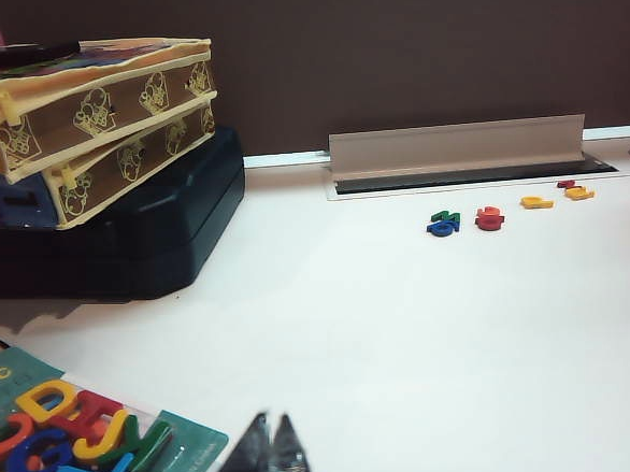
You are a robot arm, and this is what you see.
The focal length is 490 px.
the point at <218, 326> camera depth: 15.7 inches
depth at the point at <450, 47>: 26.9 inches
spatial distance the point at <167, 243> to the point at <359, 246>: 7.5 inches
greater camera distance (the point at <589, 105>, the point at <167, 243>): The point at <589, 105>
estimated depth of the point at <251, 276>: 18.3 inches
